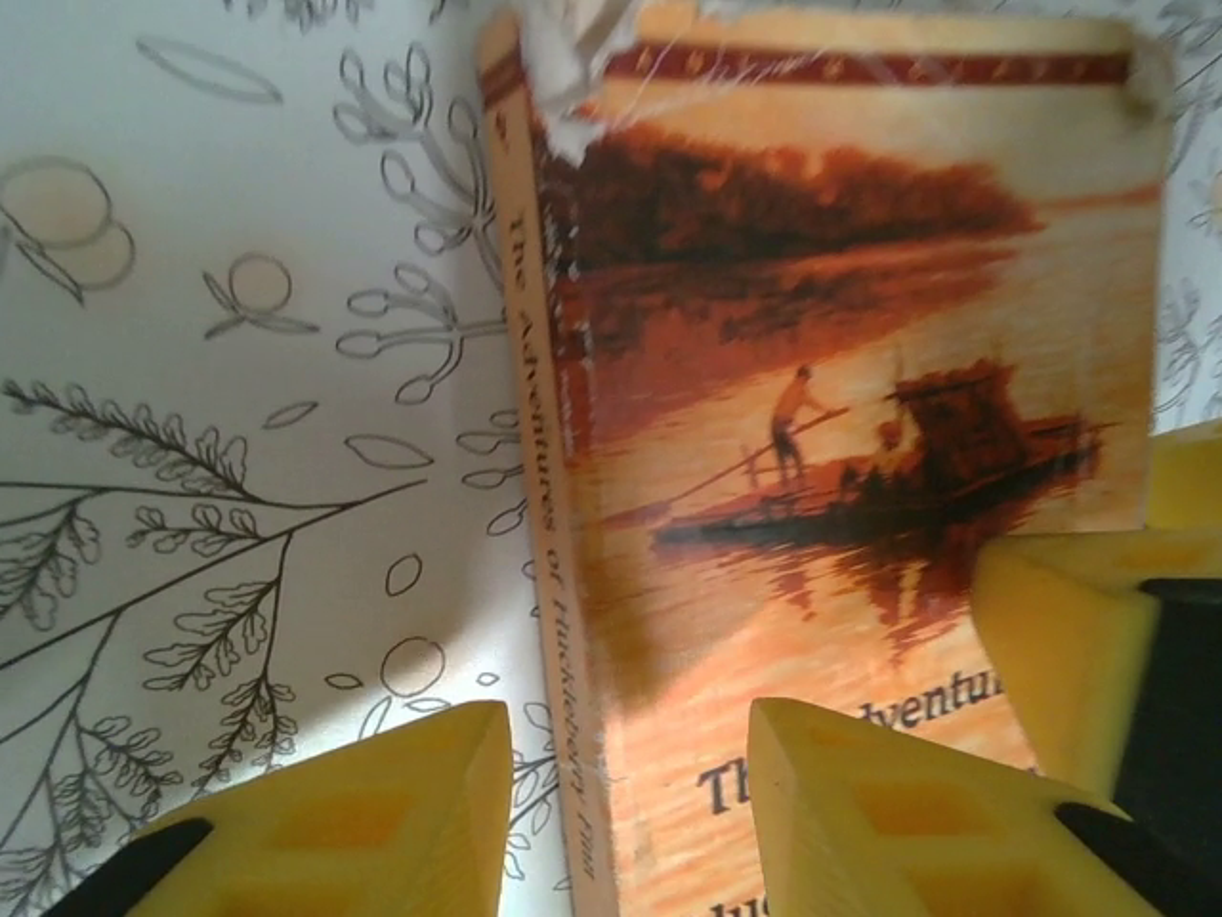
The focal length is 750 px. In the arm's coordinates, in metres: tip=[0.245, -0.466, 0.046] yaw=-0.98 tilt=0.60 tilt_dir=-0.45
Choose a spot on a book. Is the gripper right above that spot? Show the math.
Book: at (860, 383)
Spot straight below the gripper: (604, 708)
Error right in the image: about 0.041 m
Error up in the image: about 0.042 m
Image right, in the arm's axes = (cos(yaw), sin(yaw)) = (cos(-0.98), sin(-0.98)) = (0.557, -0.830)
Image up, in the arm's axes = (-sin(yaw), cos(yaw)) = (0.830, 0.557)
Move = error right * image right + error up * image up = 0.041 * (0.557, -0.830) + 0.042 * (0.830, 0.557) = (0.058, -0.011) m
Goal = tip + move = (0.245, -0.466) + (0.058, -0.011) = (0.303, -0.477) m
Length of the move = sqrt(0.058^2 + (-0.011)^2) = 0.059 m
Lined up (within 0.02 m)? 0.059 >= 0.02, so no
